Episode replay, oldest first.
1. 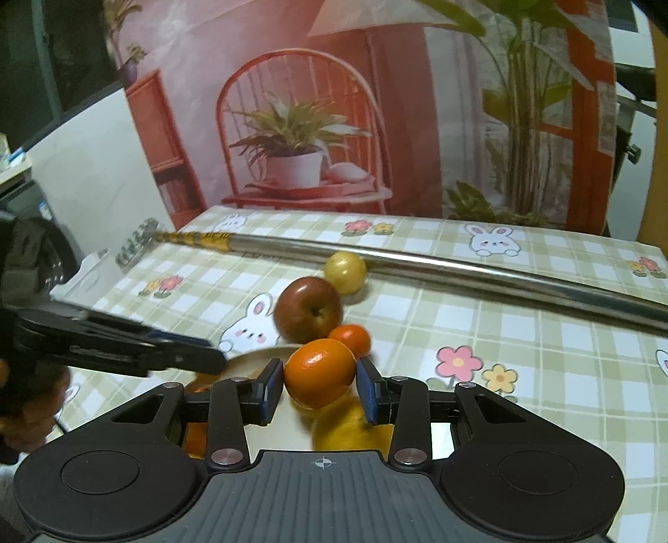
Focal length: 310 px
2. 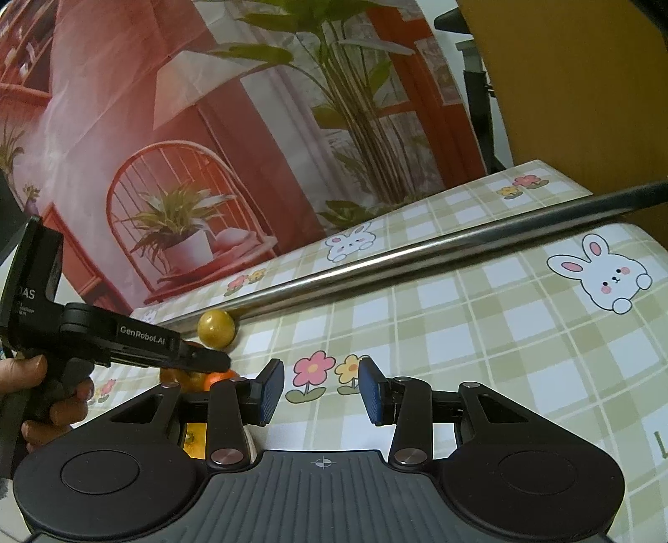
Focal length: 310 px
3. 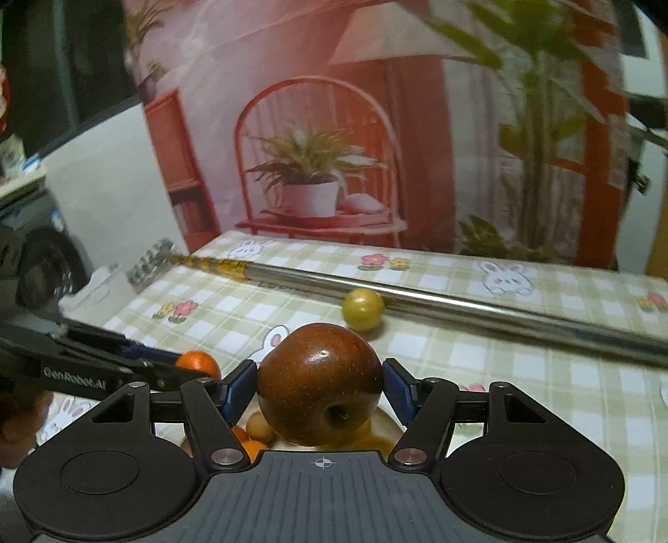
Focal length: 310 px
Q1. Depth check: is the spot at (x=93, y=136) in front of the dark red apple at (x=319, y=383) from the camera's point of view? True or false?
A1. false

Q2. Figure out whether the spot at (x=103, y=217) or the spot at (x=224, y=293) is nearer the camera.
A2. the spot at (x=224, y=293)

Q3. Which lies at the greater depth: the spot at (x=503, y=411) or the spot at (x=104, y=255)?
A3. the spot at (x=104, y=255)

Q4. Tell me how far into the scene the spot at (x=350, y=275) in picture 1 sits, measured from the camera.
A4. 0.330 metres

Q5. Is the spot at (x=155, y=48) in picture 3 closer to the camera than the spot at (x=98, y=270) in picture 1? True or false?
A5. true

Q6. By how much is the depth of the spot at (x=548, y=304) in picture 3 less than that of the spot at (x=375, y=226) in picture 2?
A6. 0.124 metres

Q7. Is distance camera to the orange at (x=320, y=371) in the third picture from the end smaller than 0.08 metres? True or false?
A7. false

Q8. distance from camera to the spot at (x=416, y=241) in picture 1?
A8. 0.414 metres

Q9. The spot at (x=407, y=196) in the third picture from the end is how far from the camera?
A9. 0.653 metres

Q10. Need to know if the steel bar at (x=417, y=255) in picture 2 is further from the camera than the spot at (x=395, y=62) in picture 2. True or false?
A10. false

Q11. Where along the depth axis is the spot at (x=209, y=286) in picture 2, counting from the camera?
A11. 0.574 metres

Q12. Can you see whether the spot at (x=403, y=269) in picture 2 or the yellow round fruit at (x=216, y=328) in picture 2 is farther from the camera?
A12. the yellow round fruit at (x=216, y=328) in picture 2

